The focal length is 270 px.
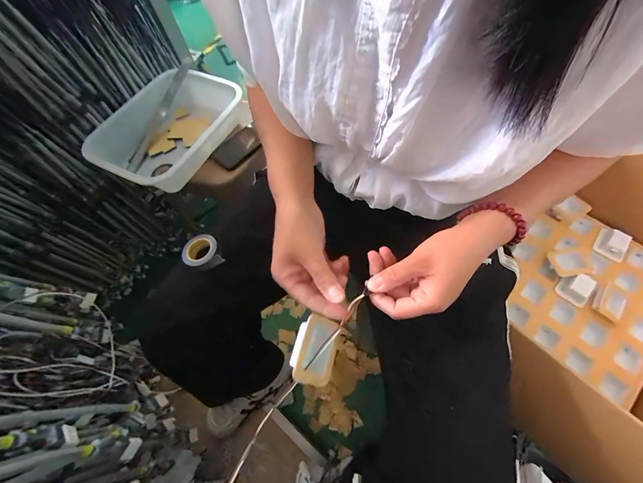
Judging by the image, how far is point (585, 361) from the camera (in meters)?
0.572

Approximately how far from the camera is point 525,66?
0.159 meters

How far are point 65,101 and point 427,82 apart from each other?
0.741 m

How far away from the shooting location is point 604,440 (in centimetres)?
41.2

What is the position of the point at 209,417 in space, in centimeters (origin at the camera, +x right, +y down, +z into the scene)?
(-27.8, 43.7, 68.4)

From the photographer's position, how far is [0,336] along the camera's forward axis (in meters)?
0.372

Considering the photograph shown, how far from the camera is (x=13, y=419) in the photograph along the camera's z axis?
0.282 m

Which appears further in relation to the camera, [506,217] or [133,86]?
[133,86]

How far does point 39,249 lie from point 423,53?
0.834m

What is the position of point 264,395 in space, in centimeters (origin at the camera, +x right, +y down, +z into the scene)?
(-14.2, 38.2, 68.2)

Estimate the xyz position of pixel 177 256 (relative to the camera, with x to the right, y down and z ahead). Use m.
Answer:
(-0.546, 0.055, 1.044)

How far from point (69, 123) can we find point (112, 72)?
0.482 ft

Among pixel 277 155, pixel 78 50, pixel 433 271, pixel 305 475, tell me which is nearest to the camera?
pixel 433 271

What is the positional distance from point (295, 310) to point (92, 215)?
2.142 ft

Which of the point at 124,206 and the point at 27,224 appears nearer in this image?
the point at 27,224

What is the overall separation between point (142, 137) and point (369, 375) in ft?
3.019

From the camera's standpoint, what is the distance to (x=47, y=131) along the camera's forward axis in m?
0.558

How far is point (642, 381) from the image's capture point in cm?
57.0

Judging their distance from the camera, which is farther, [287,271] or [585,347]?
[585,347]

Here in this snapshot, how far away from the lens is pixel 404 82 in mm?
197

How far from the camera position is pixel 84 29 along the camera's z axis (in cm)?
53.1

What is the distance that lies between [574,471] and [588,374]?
200 mm

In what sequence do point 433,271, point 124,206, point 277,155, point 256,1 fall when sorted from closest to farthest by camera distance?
1. point 256,1
2. point 433,271
3. point 277,155
4. point 124,206
